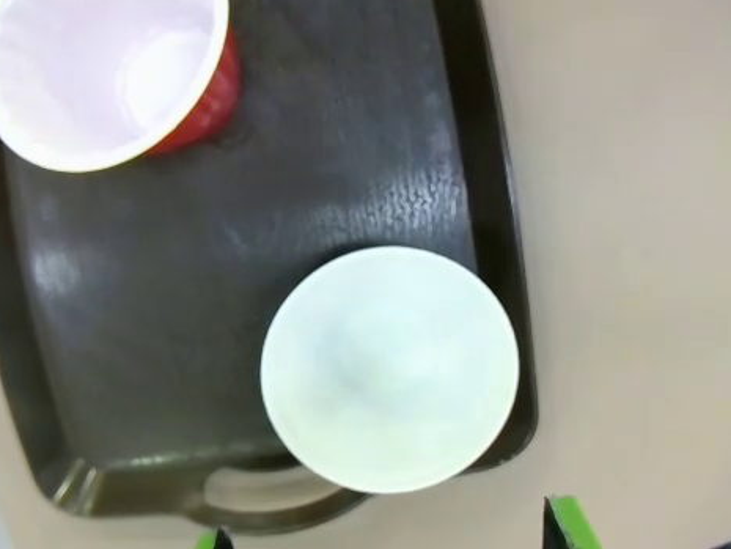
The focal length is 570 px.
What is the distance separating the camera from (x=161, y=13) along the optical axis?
247 mm

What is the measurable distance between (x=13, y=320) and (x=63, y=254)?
0.161ft

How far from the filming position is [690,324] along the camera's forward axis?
0.298m

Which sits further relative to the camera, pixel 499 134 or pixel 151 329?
pixel 151 329

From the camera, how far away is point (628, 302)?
296 millimetres

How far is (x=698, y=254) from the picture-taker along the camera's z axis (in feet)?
0.960

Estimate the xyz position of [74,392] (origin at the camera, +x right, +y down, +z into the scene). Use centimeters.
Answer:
(-16.9, 6.7, 29.7)

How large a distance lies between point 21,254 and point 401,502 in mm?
263

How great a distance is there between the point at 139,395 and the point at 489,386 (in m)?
0.190

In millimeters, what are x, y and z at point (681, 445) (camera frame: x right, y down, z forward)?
(199, 105, 309)

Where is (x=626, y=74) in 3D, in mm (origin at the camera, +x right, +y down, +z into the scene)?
(143, -111, 279)

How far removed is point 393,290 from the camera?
24.0 cm

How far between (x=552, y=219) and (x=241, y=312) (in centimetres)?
17.0

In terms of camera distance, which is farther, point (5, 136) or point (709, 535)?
point (709, 535)

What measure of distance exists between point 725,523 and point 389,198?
0.323 metres

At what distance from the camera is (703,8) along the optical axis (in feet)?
0.894

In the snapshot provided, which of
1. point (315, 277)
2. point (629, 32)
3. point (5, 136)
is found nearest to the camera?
point (5, 136)

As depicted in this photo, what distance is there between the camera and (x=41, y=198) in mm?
281

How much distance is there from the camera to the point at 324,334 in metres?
0.243

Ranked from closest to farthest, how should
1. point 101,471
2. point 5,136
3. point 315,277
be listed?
point 5,136 → point 315,277 → point 101,471

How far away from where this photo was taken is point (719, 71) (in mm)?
278

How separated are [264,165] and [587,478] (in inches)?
10.12

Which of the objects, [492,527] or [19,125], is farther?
[492,527]
